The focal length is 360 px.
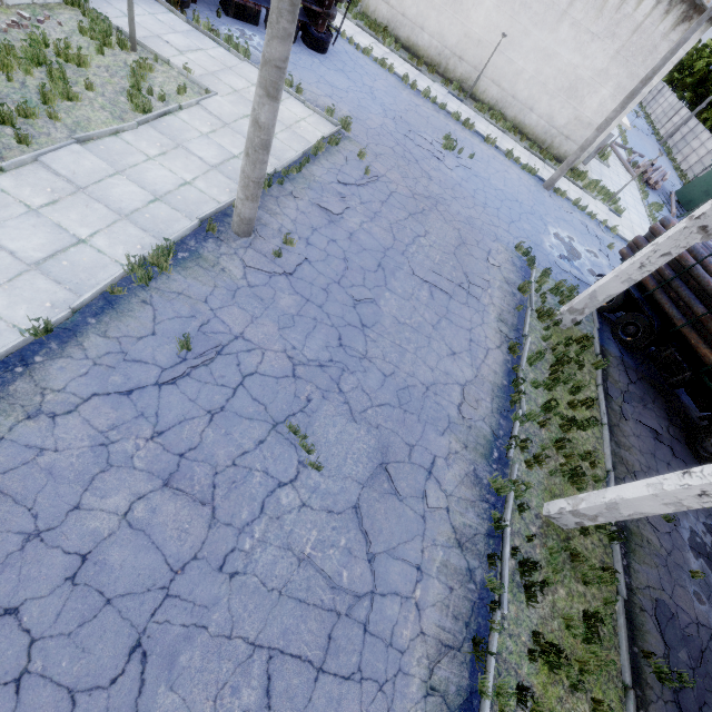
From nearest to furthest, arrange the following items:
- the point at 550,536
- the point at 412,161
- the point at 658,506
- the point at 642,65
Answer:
the point at 658,506, the point at 550,536, the point at 412,161, the point at 642,65

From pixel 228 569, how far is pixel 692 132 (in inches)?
2604

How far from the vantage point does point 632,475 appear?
981 cm

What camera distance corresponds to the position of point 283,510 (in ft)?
19.0

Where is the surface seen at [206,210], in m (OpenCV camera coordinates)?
(-3.55, -3.45, 8.45)

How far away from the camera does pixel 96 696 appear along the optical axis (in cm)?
401

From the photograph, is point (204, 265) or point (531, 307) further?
point (531, 307)

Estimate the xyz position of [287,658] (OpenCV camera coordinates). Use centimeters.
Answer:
(-93, 412, 486)

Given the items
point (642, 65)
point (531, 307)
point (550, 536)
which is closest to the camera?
point (550, 536)

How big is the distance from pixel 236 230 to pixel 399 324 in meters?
4.53

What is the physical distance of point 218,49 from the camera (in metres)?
12.6

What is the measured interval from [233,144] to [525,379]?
10702mm

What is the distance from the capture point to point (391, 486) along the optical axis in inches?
266

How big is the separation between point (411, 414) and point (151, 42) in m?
13.9

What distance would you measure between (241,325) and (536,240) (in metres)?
13.6

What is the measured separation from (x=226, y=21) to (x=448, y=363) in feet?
52.7

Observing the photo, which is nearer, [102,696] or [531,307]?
[102,696]

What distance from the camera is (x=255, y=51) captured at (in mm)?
13688

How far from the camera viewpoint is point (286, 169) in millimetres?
10211

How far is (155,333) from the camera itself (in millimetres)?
6430

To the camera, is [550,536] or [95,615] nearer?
[95,615]

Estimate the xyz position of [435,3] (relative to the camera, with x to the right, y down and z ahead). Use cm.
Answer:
(446, -1973, 1995)

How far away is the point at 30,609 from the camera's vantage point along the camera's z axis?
163 inches
